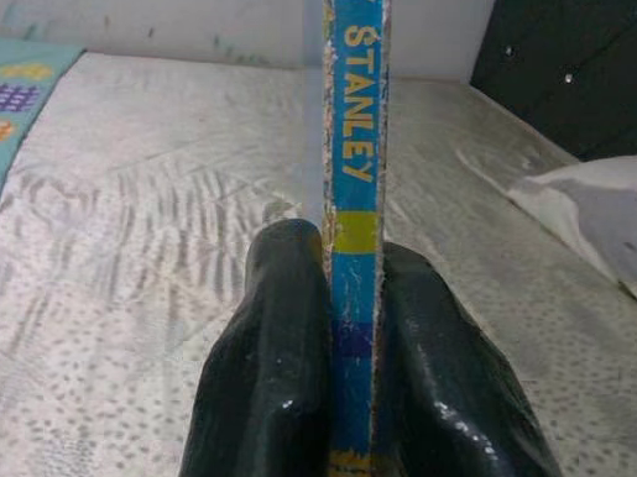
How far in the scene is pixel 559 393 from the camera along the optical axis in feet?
1.93

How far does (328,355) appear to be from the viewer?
0.07 m

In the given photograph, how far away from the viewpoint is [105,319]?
22.17 inches

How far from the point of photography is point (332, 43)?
2.88 inches

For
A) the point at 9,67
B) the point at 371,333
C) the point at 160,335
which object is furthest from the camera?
the point at 9,67

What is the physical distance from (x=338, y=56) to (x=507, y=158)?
3.905 feet

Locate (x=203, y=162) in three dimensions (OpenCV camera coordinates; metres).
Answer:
(-0.208, -0.138, 0.903)

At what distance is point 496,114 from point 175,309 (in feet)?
3.76

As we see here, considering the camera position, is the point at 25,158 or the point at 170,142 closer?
the point at 25,158

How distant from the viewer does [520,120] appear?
1397 mm

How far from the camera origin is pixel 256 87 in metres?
1.29

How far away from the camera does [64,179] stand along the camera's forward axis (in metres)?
0.79

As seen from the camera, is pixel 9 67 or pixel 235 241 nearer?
pixel 235 241

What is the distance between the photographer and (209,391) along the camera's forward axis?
0.209 ft

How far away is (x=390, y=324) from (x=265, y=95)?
1244mm

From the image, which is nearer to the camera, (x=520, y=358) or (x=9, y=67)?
(x=520, y=358)

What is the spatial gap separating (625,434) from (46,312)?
65.0 centimetres

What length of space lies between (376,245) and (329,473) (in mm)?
33

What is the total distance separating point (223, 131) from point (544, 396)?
751 mm

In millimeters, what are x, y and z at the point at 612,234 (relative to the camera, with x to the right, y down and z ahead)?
(462, -7, 798)

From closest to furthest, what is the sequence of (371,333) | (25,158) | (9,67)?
(371,333)
(25,158)
(9,67)

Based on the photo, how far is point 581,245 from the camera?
85.4 centimetres

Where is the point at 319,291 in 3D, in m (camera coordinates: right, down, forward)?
(0.000, 0.008, 0.073)
